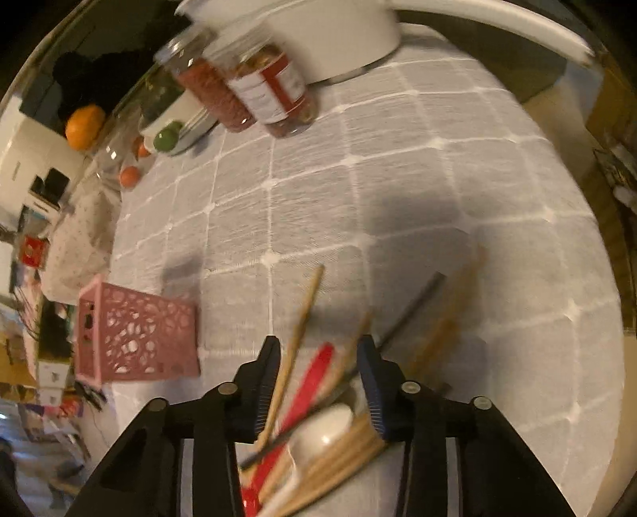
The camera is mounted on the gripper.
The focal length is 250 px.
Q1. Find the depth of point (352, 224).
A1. Around 6.6 in.

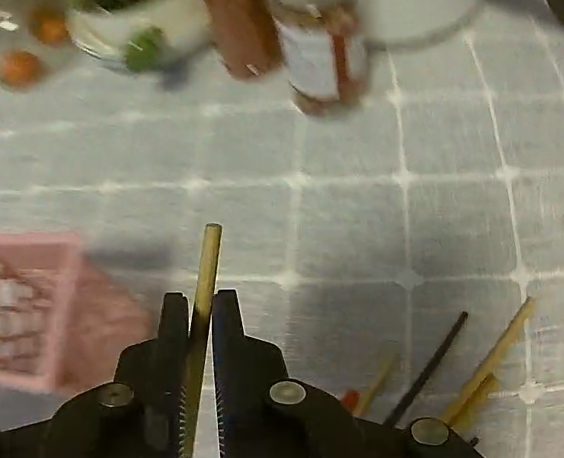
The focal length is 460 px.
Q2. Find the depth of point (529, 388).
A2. Around 8.8 in.

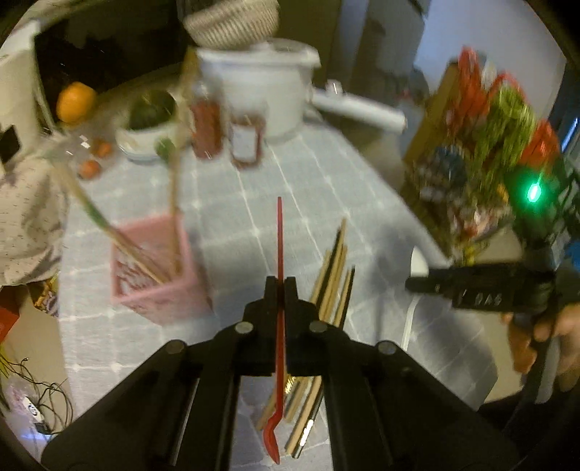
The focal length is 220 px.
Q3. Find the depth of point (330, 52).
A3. Around 16.8 in.

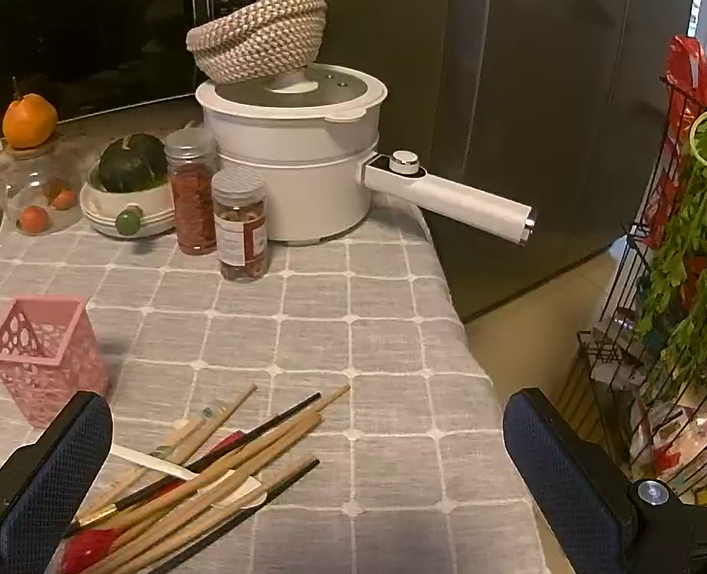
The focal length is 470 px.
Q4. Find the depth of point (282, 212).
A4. Around 21.2 in.

